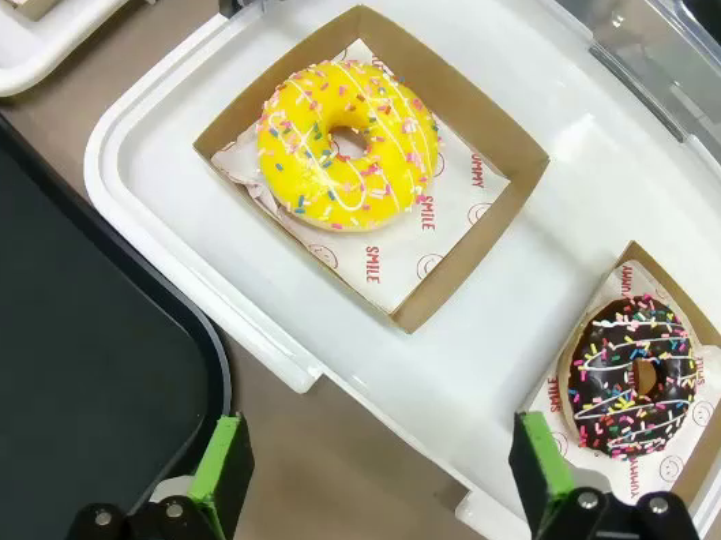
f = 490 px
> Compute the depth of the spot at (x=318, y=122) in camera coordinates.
Approx. 23.2 cm
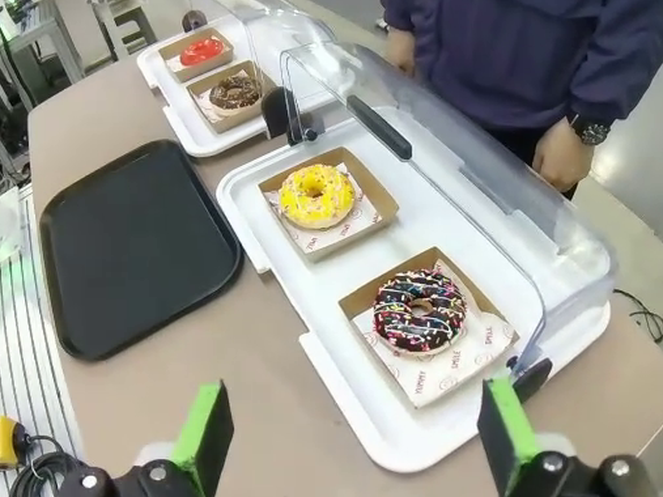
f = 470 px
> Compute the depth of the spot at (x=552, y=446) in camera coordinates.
Approx. 9.7 cm
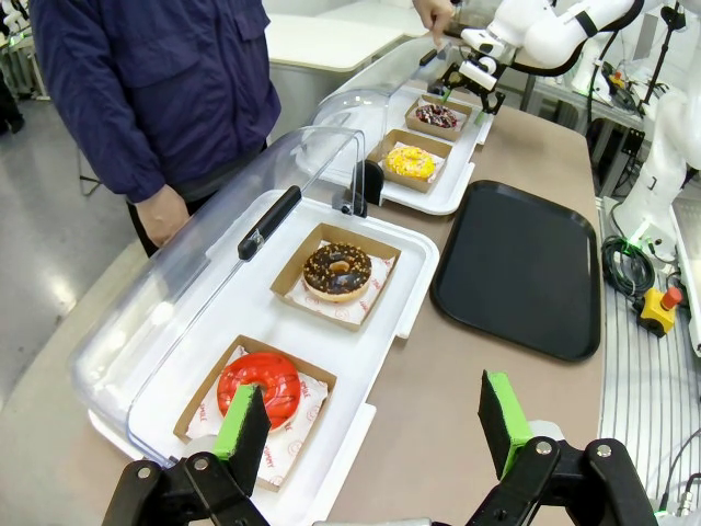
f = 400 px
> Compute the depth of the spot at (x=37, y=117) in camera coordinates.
Approx. 272.1 cm
